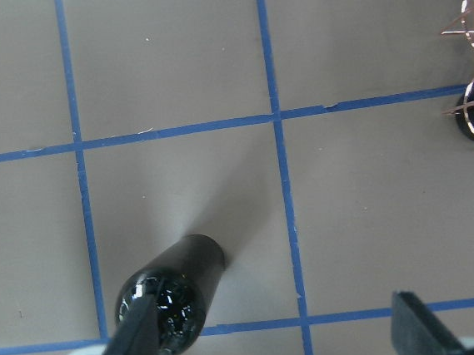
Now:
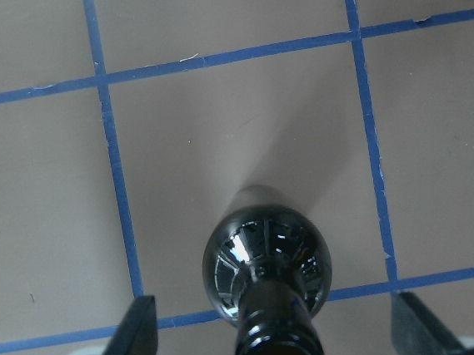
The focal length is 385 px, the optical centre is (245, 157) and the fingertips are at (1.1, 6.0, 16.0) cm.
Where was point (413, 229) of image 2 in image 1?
[321, 275]
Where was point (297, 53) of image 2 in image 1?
[230, 130]
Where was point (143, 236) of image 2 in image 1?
[106, 270]
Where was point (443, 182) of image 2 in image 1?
[346, 238]
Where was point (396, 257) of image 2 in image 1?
[306, 297]
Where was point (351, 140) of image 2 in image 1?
[271, 201]
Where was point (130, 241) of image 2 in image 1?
[96, 274]
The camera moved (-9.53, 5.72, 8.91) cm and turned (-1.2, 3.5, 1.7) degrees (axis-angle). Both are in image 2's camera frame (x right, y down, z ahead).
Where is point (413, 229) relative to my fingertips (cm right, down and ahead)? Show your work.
Same point in image 1: (321, 275)
Lens distortion: small
With the camera's turn undone = (321, 275) rotated by (1.2, -3.5, -1.7) degrees = (300, 263)
Disparity in x = 300 - 413 = -113 px
Pixels from centre = 300 - 245 = 55 px
Depth = (focal length * move right - pixels from centre * move ahead) / disparity = (385 * (-9.53) - 55 * 8.91) / (-113) = (-3669.05 - 490.05) / (-113) = -4159.1 / (-113) = 36.8 cm
Right of the camera = (x - centre x) * depth / focal length = (413 - 245) * 36.8 / 385 = 16.1 cm
Down from the camera = (y - centre y) * depth / focal length = (229 - 157) * 36.8 / 385 = 6.9 cm
Offset = (right, down, depth) - fingertips = (16.1, 6.9, 36.8) - (1.1, 6.0, 16.0) = (15.0, 0.9, 20.8) cm
Between the fingers? no
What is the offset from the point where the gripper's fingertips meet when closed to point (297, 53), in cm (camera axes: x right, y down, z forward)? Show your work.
Same point in image 1: (230, 130)
Lens distortion: small
With the camera's turn undone = (230, 130) rotated by (1.2, -3.5, -1.7) degrees = (205, 123)
Disparity in x = 205 - 297 = -92 px
Pixels from centre = 205 - 245 = -40 px
Depth = (focal length * move right - pixels from centre * move ahead) / disparity = (385 * (-9.53) - (-40) * 8.91) / (-92) = (-3669.05 - (-356.4)) / (-92) = -3312.65 / (-92) = 36.0 cm
Right of the camera = (x - centre x) * depth / focal length = (297 - 245) * 36.0 / 385 = 4.9 cm
Down from the camera = (y - centre y) * depth / focal length = (53 - 157) * 36.0 / 385 = -9.7 cm
Offset = (right, down, depth) - fingertips = (4.9, -9.7, 36.0) - (1.1, 6.0, 16.0) = (3.8, -15.7, 20.0) cm
Between the fingers? no
